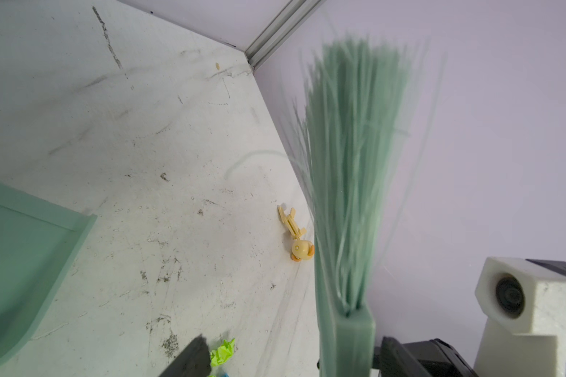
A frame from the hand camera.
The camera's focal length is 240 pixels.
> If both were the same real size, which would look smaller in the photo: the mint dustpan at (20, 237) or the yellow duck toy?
The yellow duck toy.
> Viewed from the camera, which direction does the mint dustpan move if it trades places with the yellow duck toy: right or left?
Right.
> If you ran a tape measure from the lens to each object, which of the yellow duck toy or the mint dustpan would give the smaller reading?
The mint dustpan.
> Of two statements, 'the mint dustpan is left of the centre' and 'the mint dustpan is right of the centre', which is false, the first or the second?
The second.
